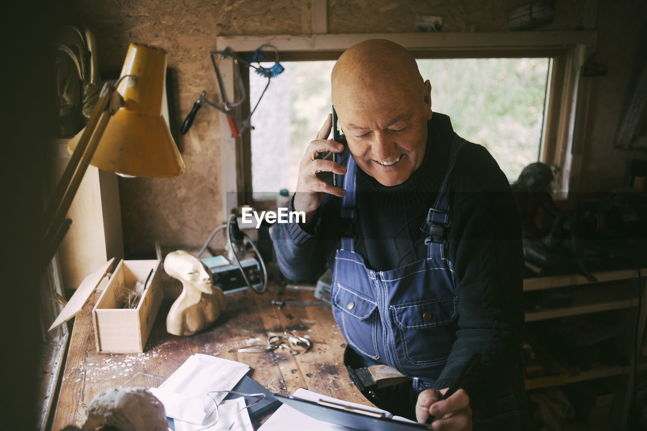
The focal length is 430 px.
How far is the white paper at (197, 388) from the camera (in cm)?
120.6
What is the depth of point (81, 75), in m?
1.480
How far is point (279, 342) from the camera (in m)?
1.431
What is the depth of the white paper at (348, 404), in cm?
115.4
